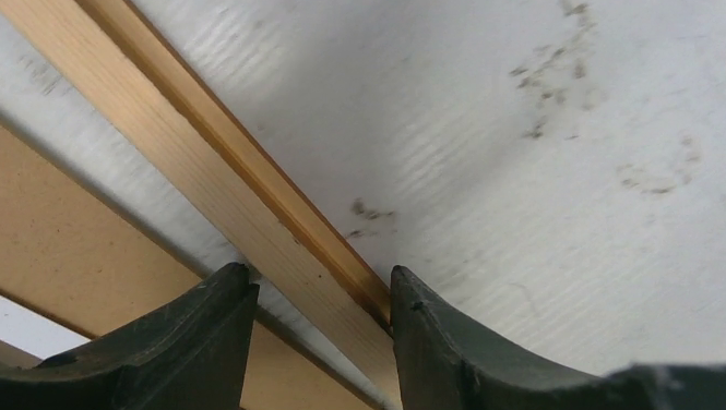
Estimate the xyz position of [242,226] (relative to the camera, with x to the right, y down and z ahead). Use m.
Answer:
(-0.035, 0.006, 0.134)

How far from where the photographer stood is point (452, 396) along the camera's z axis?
0.220 ft

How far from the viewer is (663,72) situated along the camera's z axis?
0.14m

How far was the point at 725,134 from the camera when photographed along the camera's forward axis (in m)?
0.15

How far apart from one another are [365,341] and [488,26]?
0.323 feet

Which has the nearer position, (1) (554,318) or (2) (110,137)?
(2) (110,137)

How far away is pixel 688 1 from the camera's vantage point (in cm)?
13.4

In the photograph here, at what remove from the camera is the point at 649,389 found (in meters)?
0.03

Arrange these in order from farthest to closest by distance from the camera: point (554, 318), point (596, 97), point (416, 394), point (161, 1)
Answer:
1. point (554, 318)
2. point (596, 97)
3. point (161, 1)
4. point (416, 394)

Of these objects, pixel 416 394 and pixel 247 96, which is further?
pixel 247 96

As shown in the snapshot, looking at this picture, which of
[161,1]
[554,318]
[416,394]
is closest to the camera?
[416,394]

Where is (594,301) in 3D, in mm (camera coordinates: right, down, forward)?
(79, 33, 166)

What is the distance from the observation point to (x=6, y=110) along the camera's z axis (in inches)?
4.88

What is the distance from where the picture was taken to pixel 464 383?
62 millimetres

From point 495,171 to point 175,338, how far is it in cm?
10.2

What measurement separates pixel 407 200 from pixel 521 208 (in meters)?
0.04

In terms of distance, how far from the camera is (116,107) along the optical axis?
120mm

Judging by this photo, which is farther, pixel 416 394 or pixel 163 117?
pixel 163 117

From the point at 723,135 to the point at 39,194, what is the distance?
0.20 m

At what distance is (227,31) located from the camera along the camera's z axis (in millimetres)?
124

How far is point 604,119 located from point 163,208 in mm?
133

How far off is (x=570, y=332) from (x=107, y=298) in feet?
0.52

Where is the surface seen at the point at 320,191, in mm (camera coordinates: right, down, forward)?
(-13, -4, 142)
